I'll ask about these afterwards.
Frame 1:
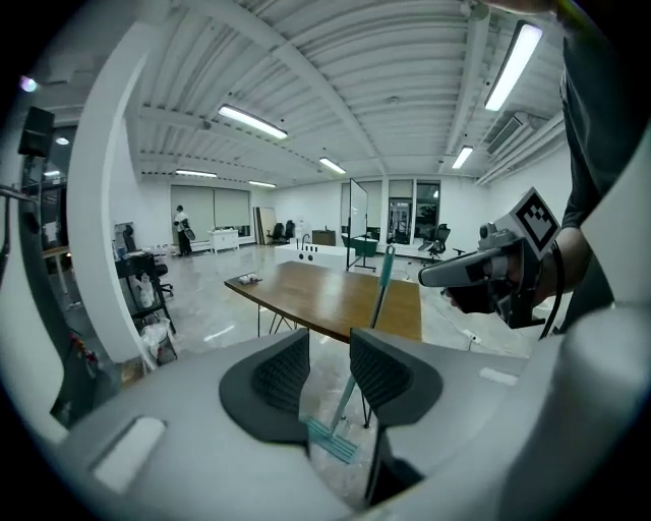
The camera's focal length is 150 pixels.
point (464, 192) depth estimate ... 3.41 metres
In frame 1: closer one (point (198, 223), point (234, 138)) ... point (234, 138)
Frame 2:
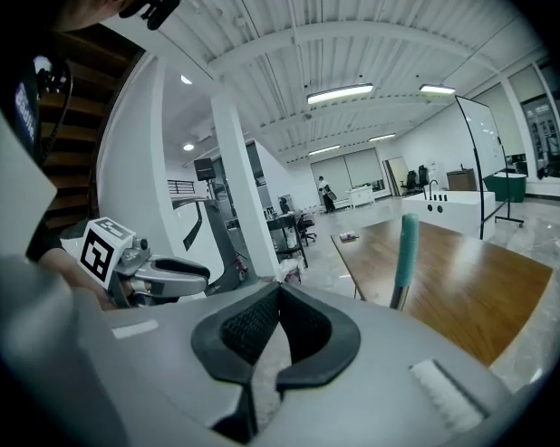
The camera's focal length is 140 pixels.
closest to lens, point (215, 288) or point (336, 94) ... point (215, 288)
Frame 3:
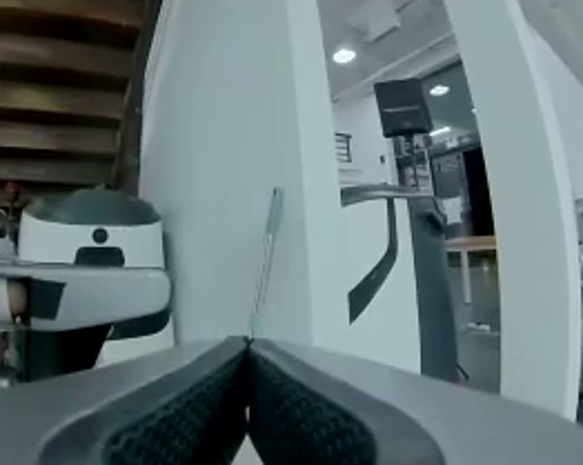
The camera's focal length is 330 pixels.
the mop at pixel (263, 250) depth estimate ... 0.74 metres
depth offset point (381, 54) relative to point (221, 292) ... 5.76 metres
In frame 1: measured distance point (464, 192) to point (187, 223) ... 8.59 metres
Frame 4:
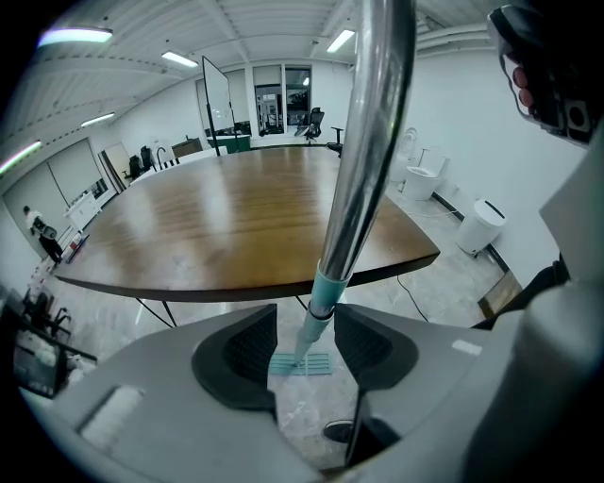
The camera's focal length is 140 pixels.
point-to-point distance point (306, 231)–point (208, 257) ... 0.11 metres
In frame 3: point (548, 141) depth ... 0.94 metres
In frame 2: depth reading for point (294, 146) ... 4.27 metres
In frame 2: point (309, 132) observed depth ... 3.45 metres
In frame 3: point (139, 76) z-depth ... 1.51 metres
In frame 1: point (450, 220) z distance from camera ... 3.78 metres
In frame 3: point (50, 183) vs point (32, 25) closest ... point (32, 25)
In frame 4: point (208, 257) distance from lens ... 0.13 metres
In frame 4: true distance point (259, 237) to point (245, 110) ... 4.94 metres
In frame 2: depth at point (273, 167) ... 5.33 metres
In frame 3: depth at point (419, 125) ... 1.71 metres
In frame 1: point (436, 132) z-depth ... 2.04 metres
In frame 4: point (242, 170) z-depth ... 0.33 metres
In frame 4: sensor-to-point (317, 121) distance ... 3.28 metres
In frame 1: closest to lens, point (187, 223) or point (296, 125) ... point (296, 125)
